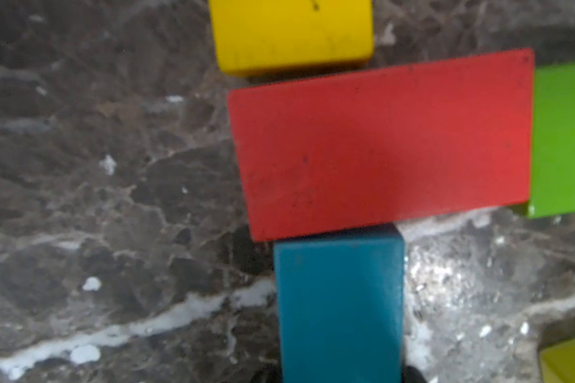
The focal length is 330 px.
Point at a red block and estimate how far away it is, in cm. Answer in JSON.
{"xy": [363, 148], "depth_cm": 6.4}
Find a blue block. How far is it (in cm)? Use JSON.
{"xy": [338, 272], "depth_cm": 7.1}
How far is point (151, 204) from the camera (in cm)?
8.1
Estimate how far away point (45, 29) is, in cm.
7.0
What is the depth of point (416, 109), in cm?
6.3
